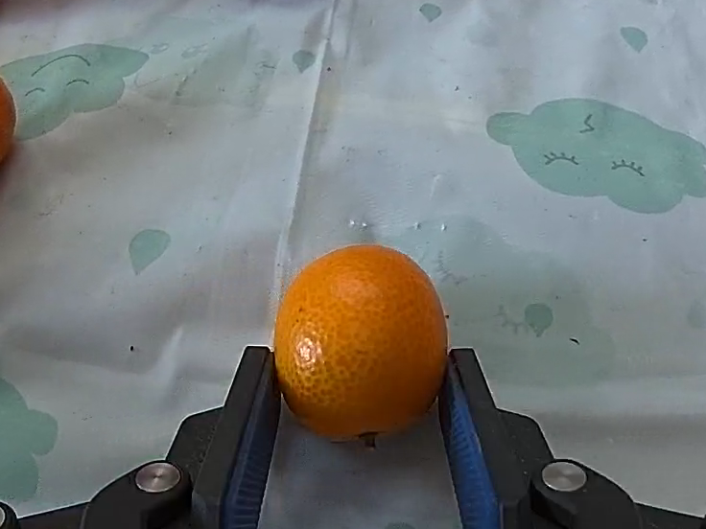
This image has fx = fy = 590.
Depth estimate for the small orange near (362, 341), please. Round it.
Approximately 0.10 m.
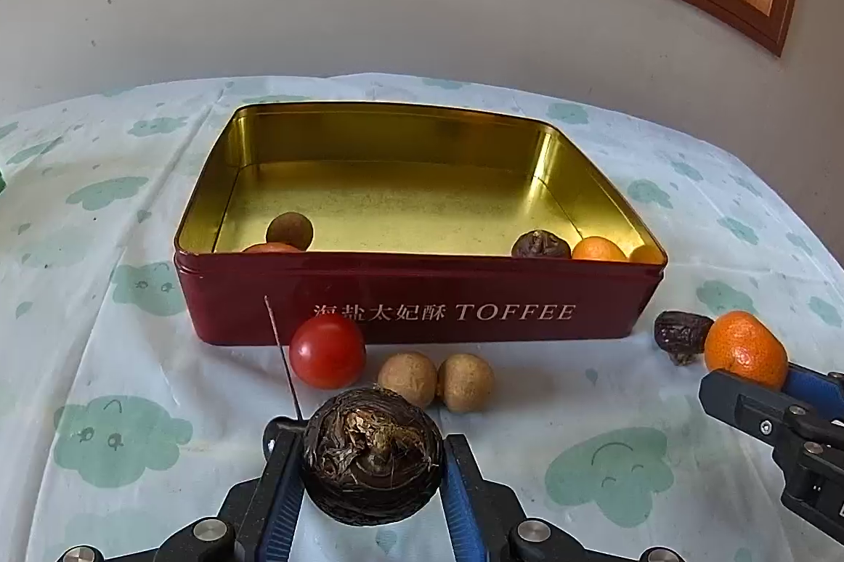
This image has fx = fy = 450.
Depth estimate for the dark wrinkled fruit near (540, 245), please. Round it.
Approximately 0.23 m.
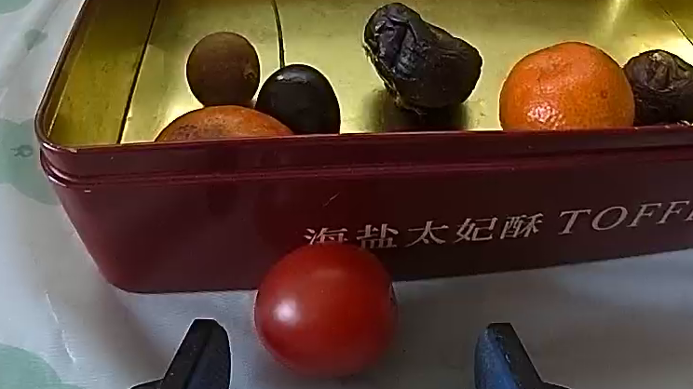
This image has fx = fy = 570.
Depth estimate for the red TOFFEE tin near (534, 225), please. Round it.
Approximately 0.13 m.
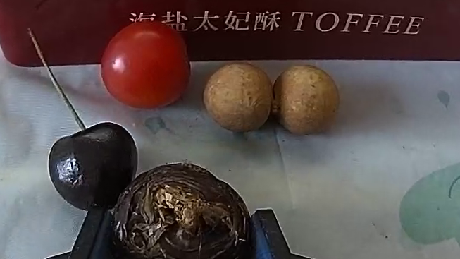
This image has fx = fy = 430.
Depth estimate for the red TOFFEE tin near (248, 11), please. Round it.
Approximately 0.16 m.
